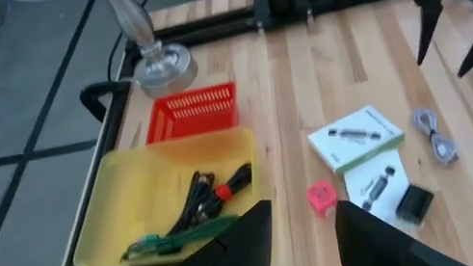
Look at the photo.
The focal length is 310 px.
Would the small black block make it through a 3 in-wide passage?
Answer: yes
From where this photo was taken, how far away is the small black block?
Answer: approx. 14.7 in
